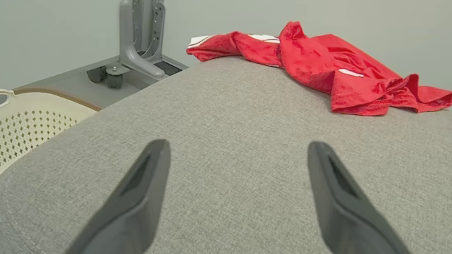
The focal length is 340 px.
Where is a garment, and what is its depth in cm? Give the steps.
Position in the image: (320, 54)
Edge pixels: (229, 33), (431, 110)
Apparent size = √((431 − 229)² + (110 − 33)²) = 216 px
Actual size ≈ 29.7 cm
Depth = focal length × actual size / apparent size = 340 × 29.7 / 216 = 46.8 cm
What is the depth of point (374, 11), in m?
0.76
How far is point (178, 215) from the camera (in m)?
0.24
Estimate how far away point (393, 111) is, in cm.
41.8
